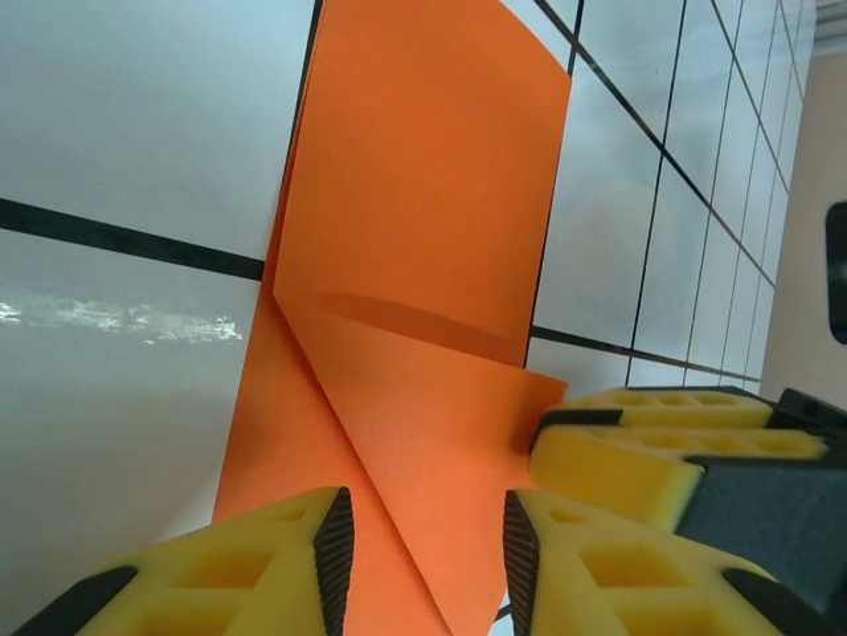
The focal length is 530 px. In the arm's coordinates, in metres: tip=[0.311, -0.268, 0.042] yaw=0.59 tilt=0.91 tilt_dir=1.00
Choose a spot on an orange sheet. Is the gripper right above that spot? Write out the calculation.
Orange sheet: pixel (387, 387)
Spot straight below the gripper: (315, 464)
Offset right in the picture: about 0.018 m
Offset up in the picture: about 0.014 m
Picture right, in the arm's axes = (cos(yaw), sin(yaw)) = (cos(0.59), sin(0.59)) = (0.831, 0.556)
Picture up, in the arm's axes = (-sin(yaw), cos(yaw)) = (-0.556, 0.831)
Move = offset right * picture right + offset up * picture up = 0.018 * (0.831, 0.556) + 0.014 * (-0.556, 0.831) = (0.007, 0.022) m
Goal = tip + move = (0.311, -0.268) + (0.007, 0.022) = (0.318, -0.246) m
Distance to move = sqrt(0.007^2 + 0.022^2) = 0.023 m
Lined up (within 0.02 m)? 0.023 >= 0.02, so no
